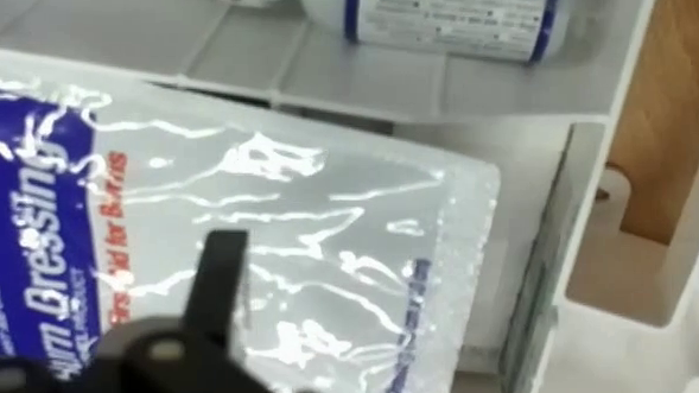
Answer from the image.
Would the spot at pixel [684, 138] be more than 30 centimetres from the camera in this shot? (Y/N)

N

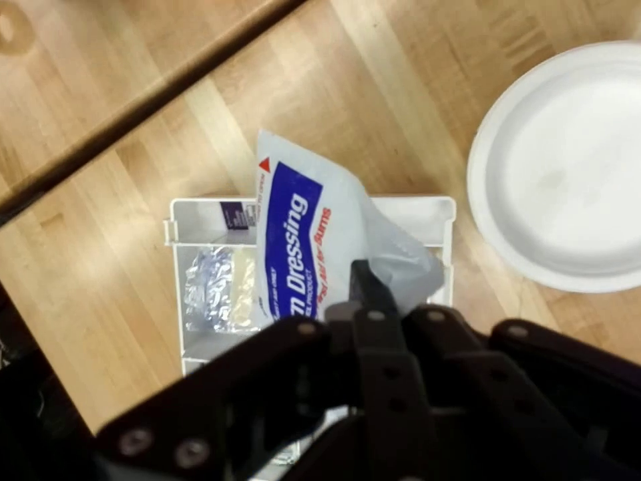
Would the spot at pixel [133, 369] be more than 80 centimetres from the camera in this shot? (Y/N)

N

